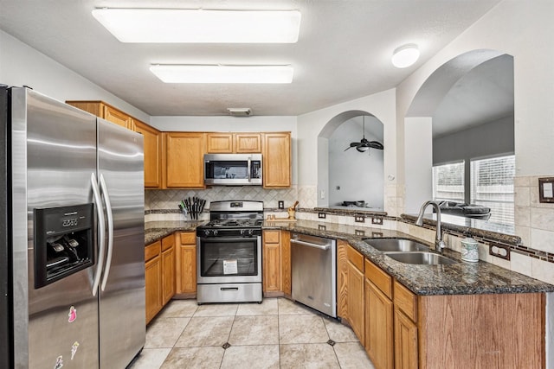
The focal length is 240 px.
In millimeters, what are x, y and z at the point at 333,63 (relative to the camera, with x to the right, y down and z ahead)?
(491, -1049, 2090)

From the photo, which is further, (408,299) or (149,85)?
(149,85)

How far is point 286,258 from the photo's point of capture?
113 inches

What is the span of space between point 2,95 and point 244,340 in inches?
89.2

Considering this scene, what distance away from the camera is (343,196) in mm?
7062

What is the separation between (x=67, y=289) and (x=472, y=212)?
387cm

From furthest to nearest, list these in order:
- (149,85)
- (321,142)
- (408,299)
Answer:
(321,142) → (149,85) → (408,299)

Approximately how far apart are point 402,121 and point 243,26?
181 cm

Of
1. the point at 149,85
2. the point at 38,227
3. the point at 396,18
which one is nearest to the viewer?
the point at 38,227

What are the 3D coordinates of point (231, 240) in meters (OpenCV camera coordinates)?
(-0.53, 0.66, 2.81)

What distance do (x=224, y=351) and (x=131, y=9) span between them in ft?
8.27

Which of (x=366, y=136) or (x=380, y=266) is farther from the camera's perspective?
(x=366, y=136)

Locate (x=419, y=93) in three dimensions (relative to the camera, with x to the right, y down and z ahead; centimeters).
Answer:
(131, -84, 222)

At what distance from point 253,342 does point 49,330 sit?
4.81 ft

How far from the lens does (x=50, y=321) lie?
115 cm

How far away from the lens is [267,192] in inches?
141

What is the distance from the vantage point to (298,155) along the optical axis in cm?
357

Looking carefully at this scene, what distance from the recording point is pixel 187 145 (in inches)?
129

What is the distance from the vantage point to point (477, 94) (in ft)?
12.0

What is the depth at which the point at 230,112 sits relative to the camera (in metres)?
3.33

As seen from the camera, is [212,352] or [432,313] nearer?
[432,313]

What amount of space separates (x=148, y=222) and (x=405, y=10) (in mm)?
3598

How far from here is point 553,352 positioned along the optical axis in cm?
117
